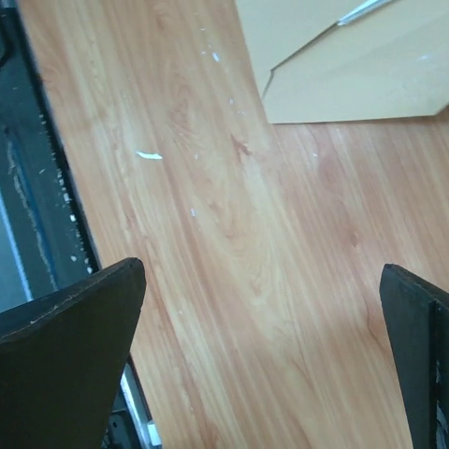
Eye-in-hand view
[INFO] the envelope at (x=381, y=67) range from camera: 24.4 centimeters
[INFO] gripper lateral delta to the envelope at (x=381, y=67): 6.9 centimeters to the right
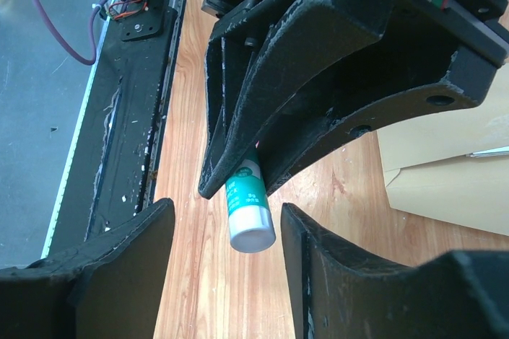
[INFO] the glue stick at (x=251, y=223) range from camera: 12.6 centimeters
[INFO] gripper lateral delta to the envelope at (x=481, y=191): 20.5 centimeters to the right
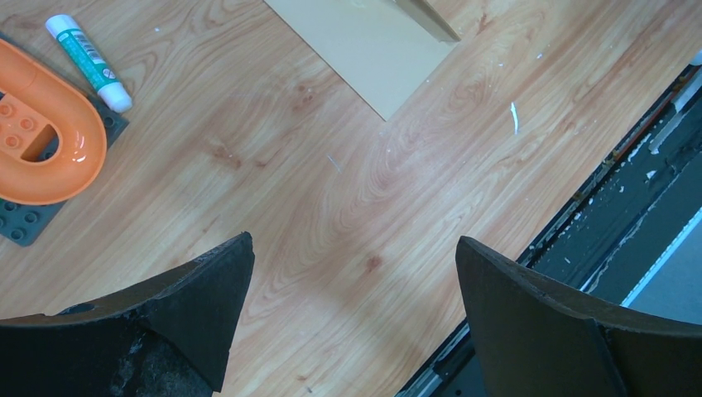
[INFO] the dark grey studded baseplate at (x=25, y=219) range from camera: 27.7 centimeters
[INFO] gripper lateral delta to the dark grey studded baseplate at (x=25, y=219): 25.9 centimeters to the left
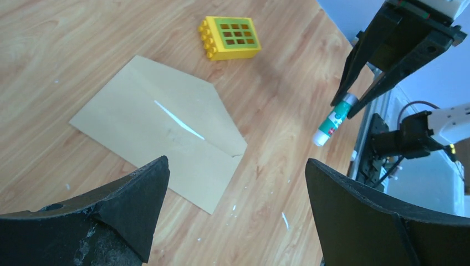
[INFO] the envelope at (x=156, y=114) range from camera: 33.8 centimeters
[INFO] gripper lateral delta to the white cap at (x=320, y=138): 10.6 centimeters to the right
